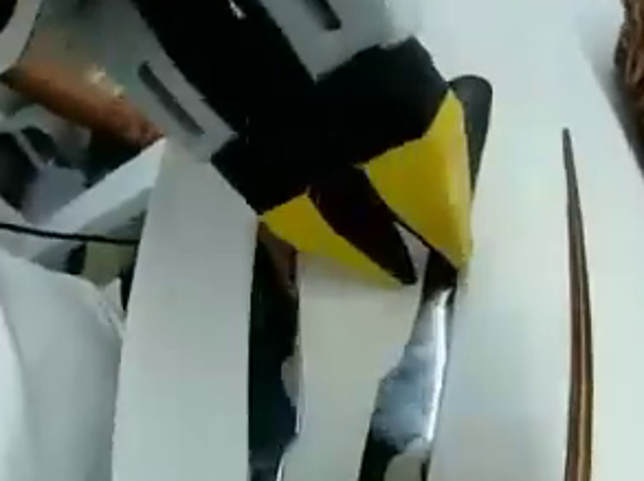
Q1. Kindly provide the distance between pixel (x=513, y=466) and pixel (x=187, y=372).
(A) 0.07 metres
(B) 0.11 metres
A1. B

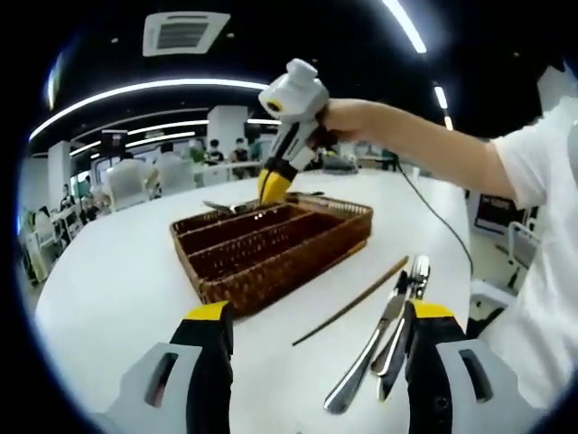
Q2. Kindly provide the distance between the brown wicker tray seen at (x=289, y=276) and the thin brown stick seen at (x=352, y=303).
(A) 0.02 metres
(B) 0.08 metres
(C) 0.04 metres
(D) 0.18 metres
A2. B

